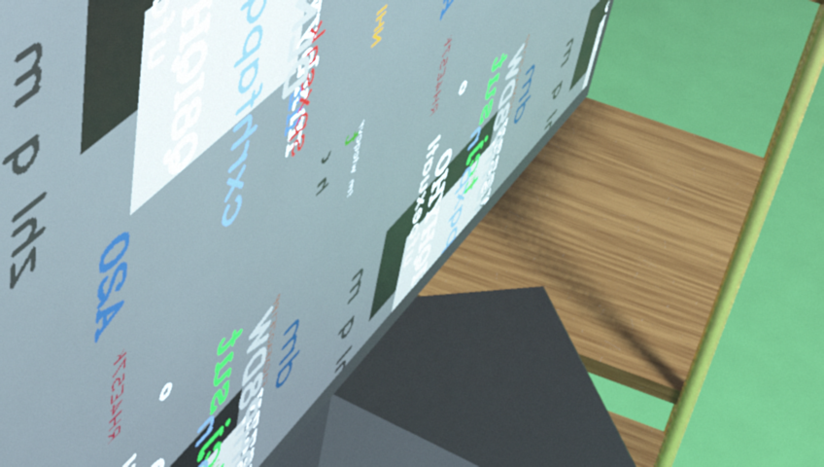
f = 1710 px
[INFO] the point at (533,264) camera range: 4.0 feet.
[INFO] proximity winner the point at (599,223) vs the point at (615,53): The point at (599,223).
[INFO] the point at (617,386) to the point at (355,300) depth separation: 4.9 feet.
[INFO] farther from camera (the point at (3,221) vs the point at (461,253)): The point at (461,253).
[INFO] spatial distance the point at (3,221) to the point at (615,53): 7.8 feet.
